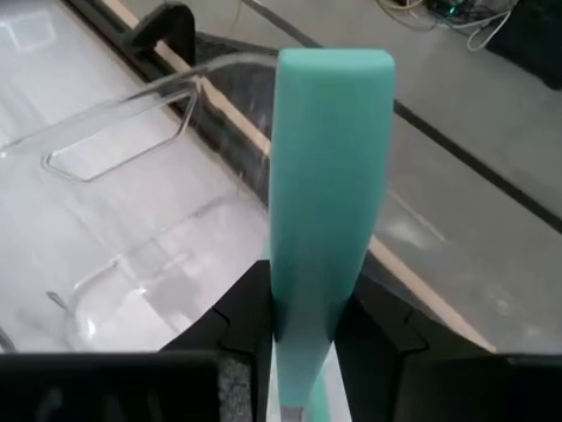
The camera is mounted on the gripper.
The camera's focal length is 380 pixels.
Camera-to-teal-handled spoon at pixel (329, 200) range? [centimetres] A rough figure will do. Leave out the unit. 7
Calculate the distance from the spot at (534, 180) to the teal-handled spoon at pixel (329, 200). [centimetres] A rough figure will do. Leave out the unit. 192
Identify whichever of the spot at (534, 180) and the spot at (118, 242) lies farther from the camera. spot at (534, 180)
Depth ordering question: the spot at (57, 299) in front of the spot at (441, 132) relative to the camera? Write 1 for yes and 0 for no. 1
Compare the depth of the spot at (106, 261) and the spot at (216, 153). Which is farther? spot at (216, 153)
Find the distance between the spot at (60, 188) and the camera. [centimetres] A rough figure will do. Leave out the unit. 26
